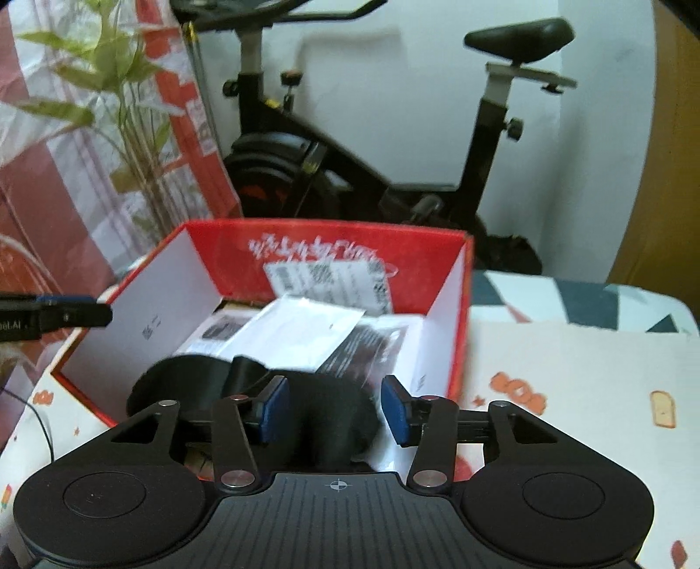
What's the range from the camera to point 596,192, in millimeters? 515
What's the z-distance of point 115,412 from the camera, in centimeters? 26
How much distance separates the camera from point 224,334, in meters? 0.34
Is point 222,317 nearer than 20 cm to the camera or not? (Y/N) N
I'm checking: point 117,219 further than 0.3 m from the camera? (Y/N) Y
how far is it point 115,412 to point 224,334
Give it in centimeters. 15
